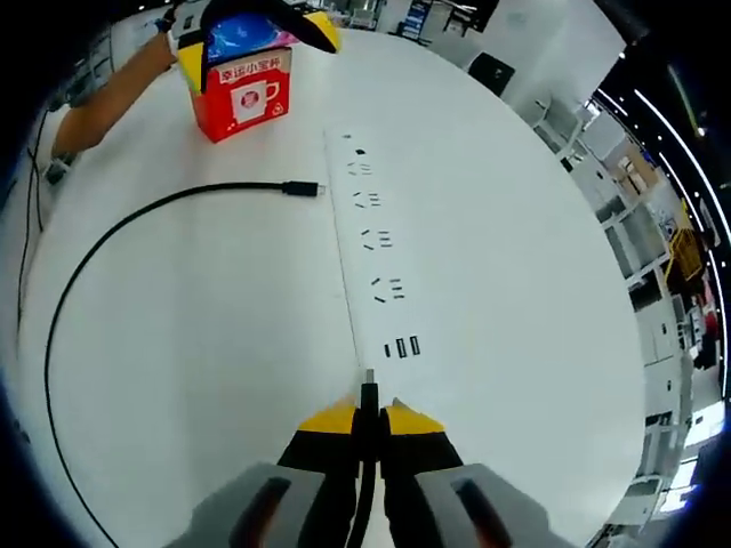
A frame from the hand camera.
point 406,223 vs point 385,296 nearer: point 385,296
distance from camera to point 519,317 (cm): 19.3
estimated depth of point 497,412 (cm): 15.4
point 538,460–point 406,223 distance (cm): 26.4
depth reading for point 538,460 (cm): 14.1
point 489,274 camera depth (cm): 20.2
